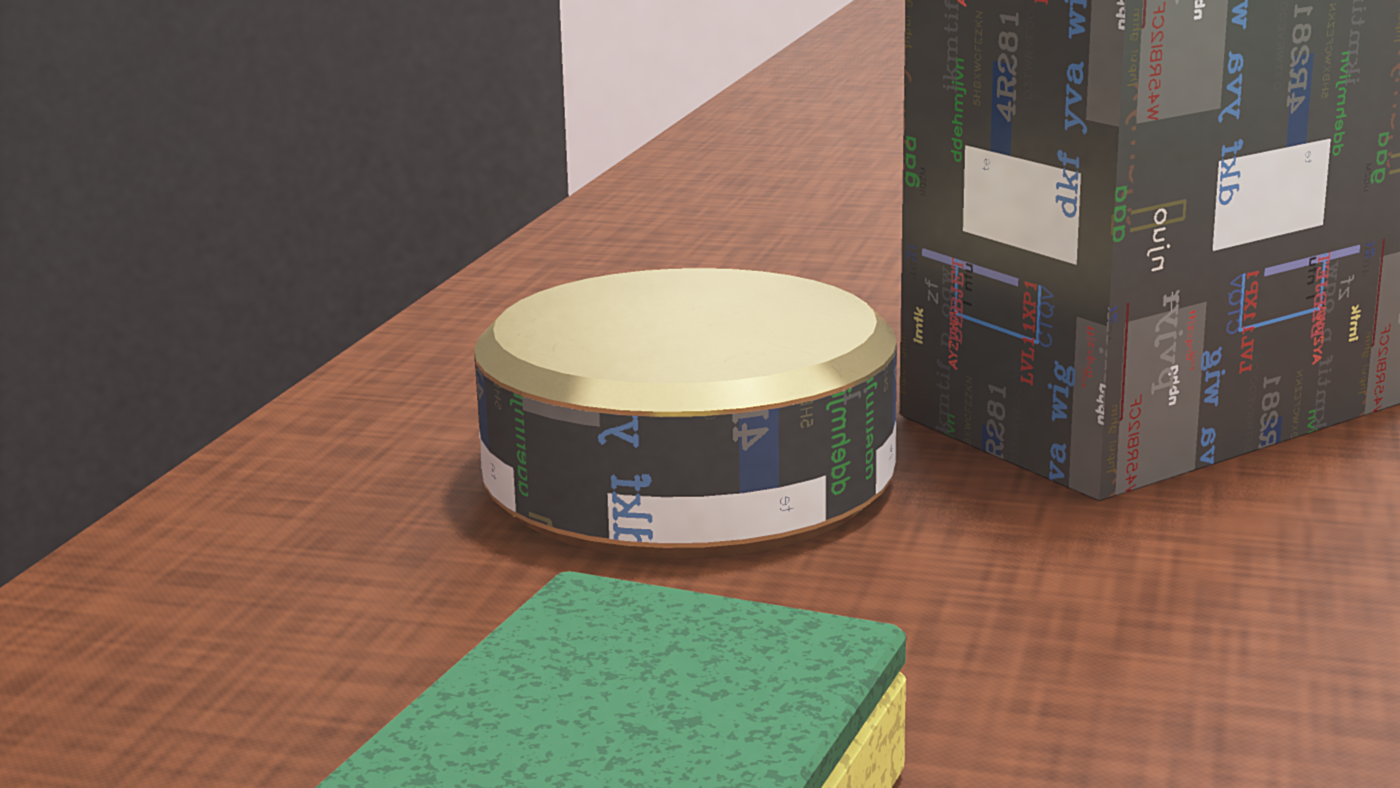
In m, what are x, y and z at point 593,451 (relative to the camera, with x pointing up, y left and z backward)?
(-0.011, 0.020, -0.348)

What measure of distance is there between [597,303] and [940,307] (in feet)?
0.243

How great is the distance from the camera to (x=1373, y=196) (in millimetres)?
399

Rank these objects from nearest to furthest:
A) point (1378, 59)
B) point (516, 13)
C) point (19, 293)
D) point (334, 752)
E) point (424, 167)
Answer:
1. point (334, 752)
2. point (1378, 59)
3. point (19, 293)
4. point (424, 167)
5. point (516, 13)

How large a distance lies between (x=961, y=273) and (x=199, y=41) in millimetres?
519

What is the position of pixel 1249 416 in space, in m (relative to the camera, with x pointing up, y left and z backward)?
(-0.005, -0.115, -0.396)

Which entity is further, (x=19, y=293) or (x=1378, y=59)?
(x=19, y=293)

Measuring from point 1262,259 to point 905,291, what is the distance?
0.076 metres

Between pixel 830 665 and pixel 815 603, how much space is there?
2.91 inches

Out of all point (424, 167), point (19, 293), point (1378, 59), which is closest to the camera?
point (1378, 59)

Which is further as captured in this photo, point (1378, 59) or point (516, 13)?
point (516, 13)

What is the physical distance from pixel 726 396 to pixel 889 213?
0.885 ft

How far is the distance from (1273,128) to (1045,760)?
15.4 centimetres

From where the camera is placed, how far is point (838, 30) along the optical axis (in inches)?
37.71

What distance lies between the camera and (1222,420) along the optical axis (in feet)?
1.283

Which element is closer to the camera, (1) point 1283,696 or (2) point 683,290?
(1) point 1283,696

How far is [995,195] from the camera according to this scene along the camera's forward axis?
1.257 ft

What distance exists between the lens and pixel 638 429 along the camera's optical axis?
344mm

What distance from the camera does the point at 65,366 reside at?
0.742 meters

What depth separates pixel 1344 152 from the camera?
0.390m

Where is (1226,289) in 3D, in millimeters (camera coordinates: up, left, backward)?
(21, -106, -381)

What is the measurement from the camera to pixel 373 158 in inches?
39.07

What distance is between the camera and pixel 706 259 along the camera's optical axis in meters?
0.554
